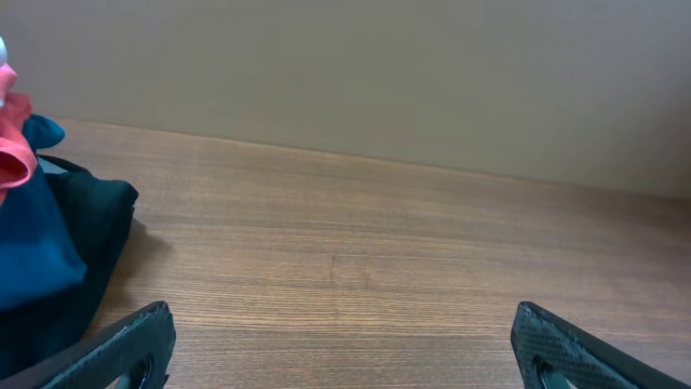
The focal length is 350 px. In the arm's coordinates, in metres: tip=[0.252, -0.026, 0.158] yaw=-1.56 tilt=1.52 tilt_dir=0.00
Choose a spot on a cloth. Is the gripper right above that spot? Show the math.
Cloth: at (44, 325)
Going straight down, the gripper lands: below the image
Gap right in the image: about -0.165 m
Gap up in the image: about 0.084 m
Image right, in the arm's axes = (cos(yaw), sin(yaw)) = (cos(-1.56), sin(-1.56)) = (0.011, -1.000)
Image up, in the arm's axes = (-sin(yaw), cos(yaw)) = (1.000, 0.011)
Move = gap right * image right + gap up * image up = -0.165 * (0.011, -1.000) + 0.084 * (1.000, 0.011) = (0.082, 0.166) m
Target = tip + move = (0.252, -0.026) + (0.082, 0.166) = (0.334, 0.140) m
Distance to move = sqrt(0.082^2 + 0.166^2) = 0.185 m
Lined up (within 0.02 m)? 0.185 >= 0.02, so no
